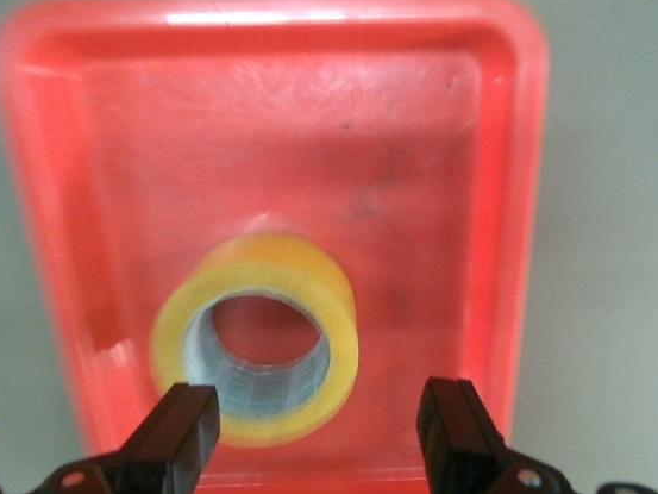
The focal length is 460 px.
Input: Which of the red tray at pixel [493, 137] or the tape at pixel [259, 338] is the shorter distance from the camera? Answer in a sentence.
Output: Weighing the red tray at pixel [493, 137] against the tape at pixel [259, 338] for camera distance, the nearer is the red tray.
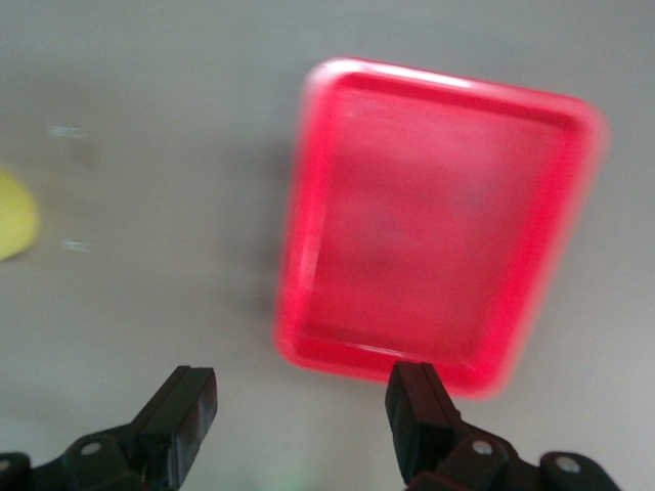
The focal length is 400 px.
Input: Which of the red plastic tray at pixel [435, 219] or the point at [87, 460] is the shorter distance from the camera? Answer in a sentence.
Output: Weighing the red plastic tray at pixel [435, 219] against the point at [87, 460] for camera distance, the nearer is the point at [87, 460].
